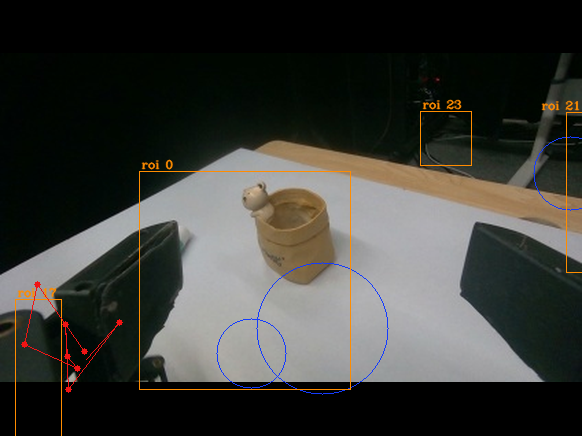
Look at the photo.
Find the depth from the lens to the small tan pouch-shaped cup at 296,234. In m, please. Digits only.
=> 0.276
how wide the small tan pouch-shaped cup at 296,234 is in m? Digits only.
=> 0.077
